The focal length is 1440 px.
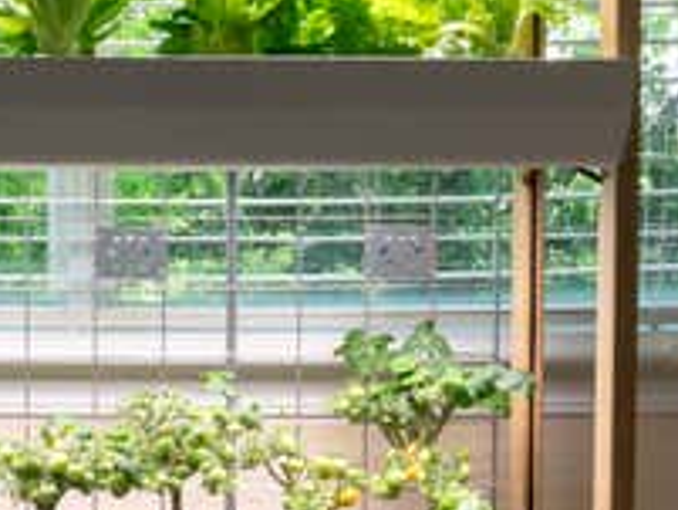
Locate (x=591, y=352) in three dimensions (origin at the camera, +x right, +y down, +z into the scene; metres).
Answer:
(0.24, 0.09, 1.44)

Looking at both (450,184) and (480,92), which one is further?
(450,184)

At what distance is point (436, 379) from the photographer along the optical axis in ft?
4.72

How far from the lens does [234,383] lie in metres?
1.62

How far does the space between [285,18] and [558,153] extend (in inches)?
11.3

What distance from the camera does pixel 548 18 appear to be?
4.83ft

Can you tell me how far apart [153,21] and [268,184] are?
1.37 feet

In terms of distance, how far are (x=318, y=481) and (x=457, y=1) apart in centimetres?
48

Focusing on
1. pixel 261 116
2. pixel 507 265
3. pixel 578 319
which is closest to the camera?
pixel 261 116

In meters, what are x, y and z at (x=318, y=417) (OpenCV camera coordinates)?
(-0.03, 0.19, 1.74)

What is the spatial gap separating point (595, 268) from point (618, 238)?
11 centimetres

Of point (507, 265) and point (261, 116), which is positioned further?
point (507, 265)

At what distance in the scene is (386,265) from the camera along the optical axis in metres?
1.59

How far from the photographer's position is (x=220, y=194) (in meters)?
1.76

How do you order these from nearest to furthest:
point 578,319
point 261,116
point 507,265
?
point 261,116
point 578,319
point 507,265

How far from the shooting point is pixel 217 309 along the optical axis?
1771 millimetres

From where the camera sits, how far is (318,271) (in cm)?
180

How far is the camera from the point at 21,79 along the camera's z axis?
1229 mm

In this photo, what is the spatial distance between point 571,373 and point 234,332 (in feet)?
1.23

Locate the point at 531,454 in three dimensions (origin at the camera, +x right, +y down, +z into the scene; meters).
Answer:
(0.20, 0.21, 1.61)

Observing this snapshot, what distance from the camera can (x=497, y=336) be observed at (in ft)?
5.46

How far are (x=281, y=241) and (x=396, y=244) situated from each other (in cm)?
21
